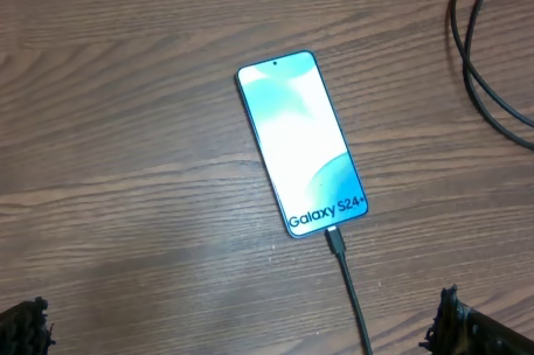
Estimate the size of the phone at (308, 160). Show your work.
Actual size ~ 15.5 cm
Endpoints: (274, 59), (330, 226)
Apparent size = sqrt((330 - 274)**2 + (226 - 59)**2) = 176 px
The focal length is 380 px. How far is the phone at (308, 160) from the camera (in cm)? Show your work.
Distance = focal length * actual size / apparent size = 380 * 15.5 / 176 = 33.5 cm
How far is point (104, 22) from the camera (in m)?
0.338
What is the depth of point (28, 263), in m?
0.303
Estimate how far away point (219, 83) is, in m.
0.340
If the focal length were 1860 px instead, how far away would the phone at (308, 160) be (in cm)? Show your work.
Distance = focal length * actual size / apparent size = 1860 * 15.5 / 176 = 163.8 cm
